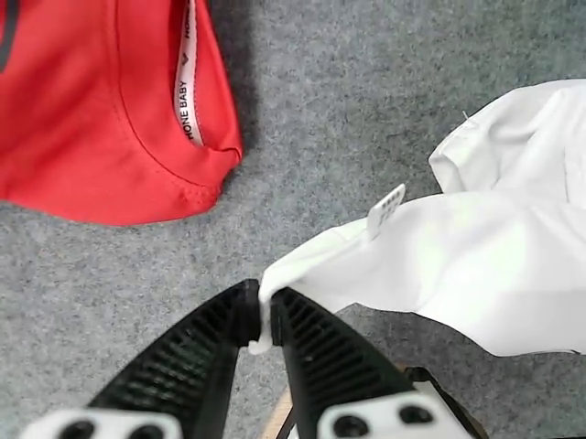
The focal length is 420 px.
**Question:** Find the difference in distance from the camera, the surface at [286, 249] versus the red shirt @ [92, 101].
**Answer:** 4.4cm

**Question:** Check whether the distance from the camera to the surface at [152, 161] is below 10cm.
**Answer:** no

**Question:** Is the surface at [374, 73] in excess of 40cm from the lens?
**Answer:** no

**Question:** Can you tell if the surface at [156, 160] is more than 9cm away from the camera?
**Answer:** yes

**Question:** Is the separation between the surface at [370, 180] and the camera under 40cm?
**Answer:** yes

**Question:** How much distance separates the camera from the surface at [335, 202]?
**Answer:** 21.2cm

**Question:** The surface at [196, 118]: more than 40cm from the lens or not?
**Answer:** no

